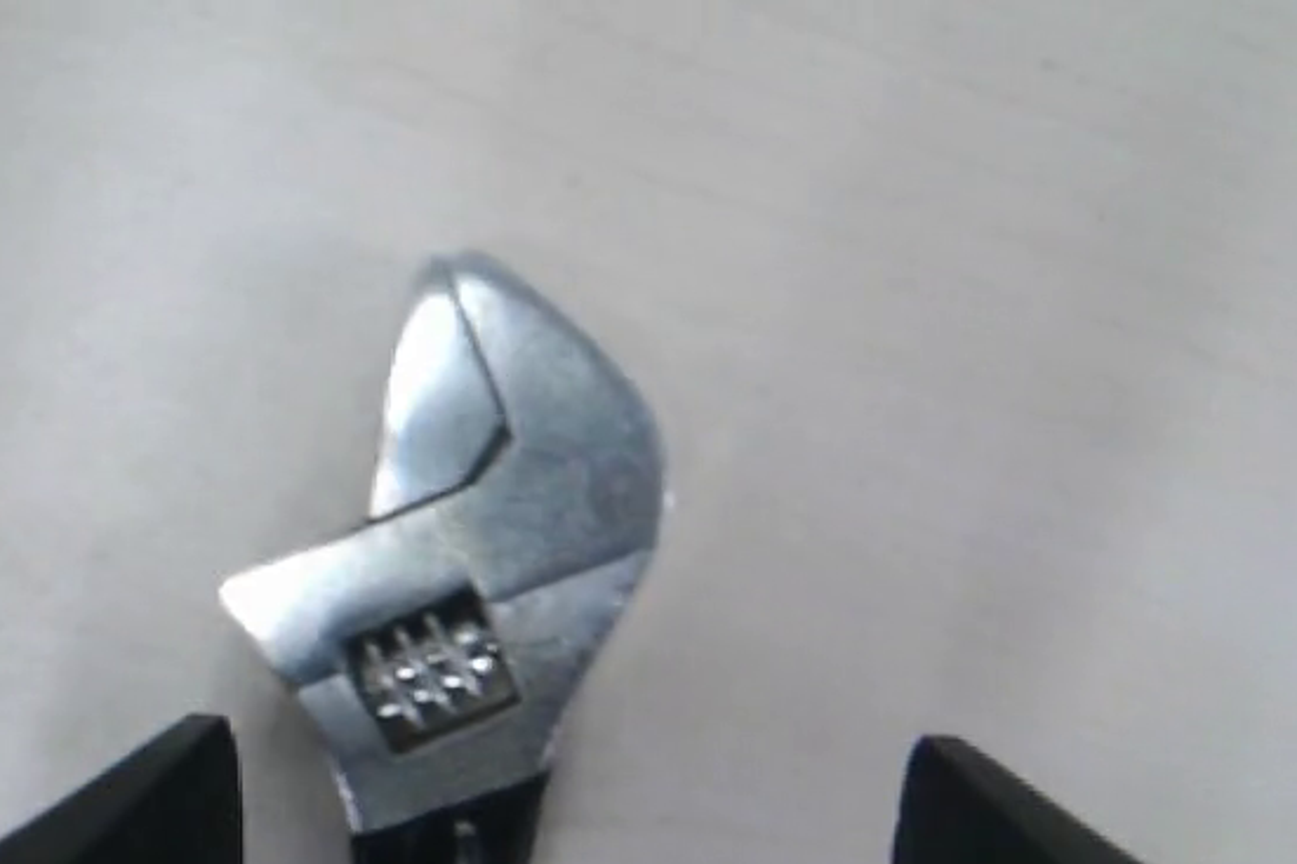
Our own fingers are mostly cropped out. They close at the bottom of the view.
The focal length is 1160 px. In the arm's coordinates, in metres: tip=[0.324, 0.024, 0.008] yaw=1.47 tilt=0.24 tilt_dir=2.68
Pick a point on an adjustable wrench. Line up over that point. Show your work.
Adjustable wrench: pixel (436, 634)
Where the gripper would land: (545, 800)
Error right in the picture ≈ -0.013 m
Error up in the picture ≈ 0.019 m
Picture right, in the arm's axes = (cos(yaw), sin(yaw)) = (cos(1.47), sin(1.47)) = (0.101, 0.995)
Picture up, in the arm's axes = (-sin(yaw), cos(yaw)) = (-0.995, 0.101)
Move = error right * picture right + error up * picture up = -0.013 * (0.101, 0.995) + 0.019 * (-0.995, 0.101) = (-0.020, -0.011) m
New position = tip + move = (0.324, 0.024) + (-0.020, -0.011) = (0.304, 0.013) m
Length of the move = sqrt((-0.020)^2 + (-0.011)^2) = 0.023 m
Already lined up (within 0.02 m)? 0.023 >= 0.02, so no
